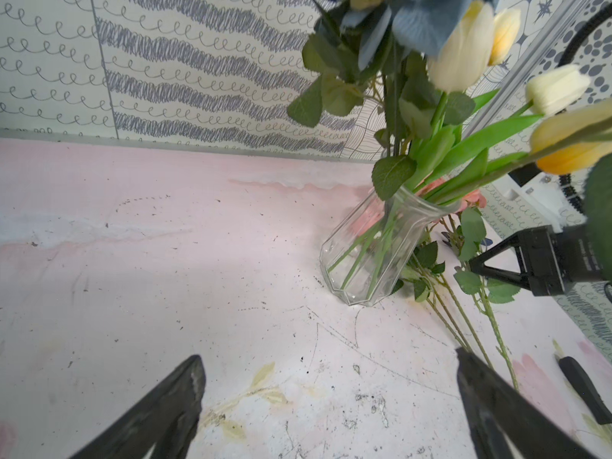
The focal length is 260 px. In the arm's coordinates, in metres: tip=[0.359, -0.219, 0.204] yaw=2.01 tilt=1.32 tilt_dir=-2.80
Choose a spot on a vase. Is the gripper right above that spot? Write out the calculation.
Vase: at (368, 247)
Spot straight below the gripper: (252, 457)
Error right in the picture: about 0.083 m
Error up in the picture: about 0.173 m
Picture right, in the arm's axes = (cos(yaw), sin(yaw)) = (cos(2.01), sin(2.01)) = (-0.425, 0.905)
Picture up, in the arm's axes = (-sin(yaw), cos(yaw)) = (-0.905, -0.425)
Move = error right * picture right + error up * picture up = 0.083 * (-0.425, 0.905) + 0.173 * (-0.905, -0.425) = (-0.192, 0.002) m
New position = tip + move = (0.359, -0.219) + (-0.192, 0.002) = (0.167, -0.217) m
Distance to move = sqrt((-0.192)^2 + 0.002^2) = 0.192 m
Lined up (within 0.02 m)? 0.192 >= 0.02, so no
